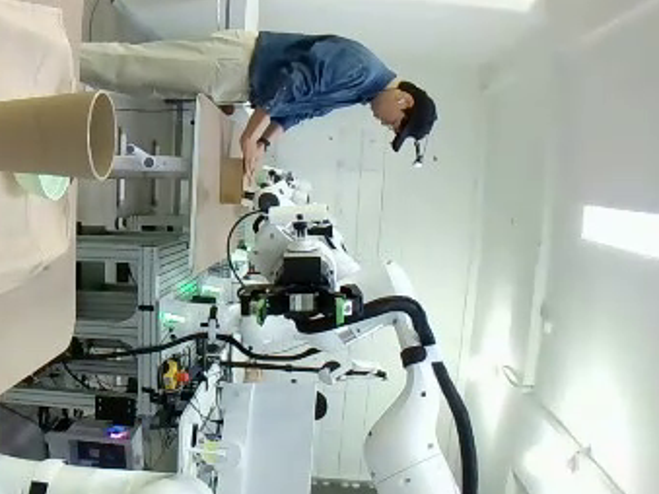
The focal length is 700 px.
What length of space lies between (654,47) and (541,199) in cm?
173.9

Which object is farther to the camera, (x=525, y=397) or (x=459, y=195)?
(x=459, y=195)

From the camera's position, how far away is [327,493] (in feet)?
18.135

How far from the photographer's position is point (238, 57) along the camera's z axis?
2647 millimetres

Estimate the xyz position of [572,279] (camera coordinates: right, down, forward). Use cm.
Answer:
(144.8, 15.9, 404.0)

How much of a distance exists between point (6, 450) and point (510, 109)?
13.827ft

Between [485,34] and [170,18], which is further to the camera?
[485,34]

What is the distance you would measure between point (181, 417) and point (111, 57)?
1415mm

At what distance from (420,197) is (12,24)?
16.235 ft

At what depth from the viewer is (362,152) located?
5.487m

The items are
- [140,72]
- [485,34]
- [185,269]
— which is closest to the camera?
[140,72]

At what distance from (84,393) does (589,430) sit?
8.403ft

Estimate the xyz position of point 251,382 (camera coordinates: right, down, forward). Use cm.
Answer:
(-33.5, 58.8, 302.4)

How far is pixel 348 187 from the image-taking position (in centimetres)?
551.7

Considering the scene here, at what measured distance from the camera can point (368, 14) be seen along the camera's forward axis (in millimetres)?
5068

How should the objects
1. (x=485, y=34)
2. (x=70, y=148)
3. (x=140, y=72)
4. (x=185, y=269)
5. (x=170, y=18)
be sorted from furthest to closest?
(x=485, y=34)
(x=170, y=18)
(x=185, y=269)
(x=140, y=72)
(x=70, y=148)

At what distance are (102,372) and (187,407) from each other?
36.4 cm

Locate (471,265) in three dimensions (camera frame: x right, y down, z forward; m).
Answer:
(1.147, 0.131, 5.628)

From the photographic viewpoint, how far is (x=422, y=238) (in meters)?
5.602

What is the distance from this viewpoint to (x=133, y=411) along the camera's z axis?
254.0 cm

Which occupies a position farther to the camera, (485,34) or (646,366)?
(485,34)

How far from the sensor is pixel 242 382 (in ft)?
9.937

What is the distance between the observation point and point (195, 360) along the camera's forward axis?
287.3 centimetres
